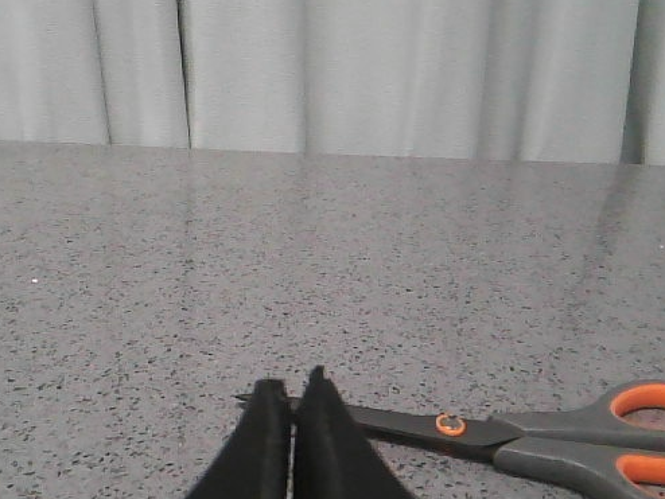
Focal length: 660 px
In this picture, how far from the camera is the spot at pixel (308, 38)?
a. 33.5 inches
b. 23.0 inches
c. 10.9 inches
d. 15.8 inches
b. 23.0 inches
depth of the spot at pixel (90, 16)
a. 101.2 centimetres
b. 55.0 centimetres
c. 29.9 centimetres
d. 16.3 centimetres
b. 55.0 centimetres
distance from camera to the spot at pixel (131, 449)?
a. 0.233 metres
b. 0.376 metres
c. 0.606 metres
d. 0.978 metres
a. 0.233 metres
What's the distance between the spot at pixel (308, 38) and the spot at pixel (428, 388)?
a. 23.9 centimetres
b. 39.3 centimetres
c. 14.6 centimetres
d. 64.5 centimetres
b. 39.3 centimetres
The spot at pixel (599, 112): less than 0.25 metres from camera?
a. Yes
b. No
b. No
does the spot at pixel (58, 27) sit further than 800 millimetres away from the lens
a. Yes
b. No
b. No
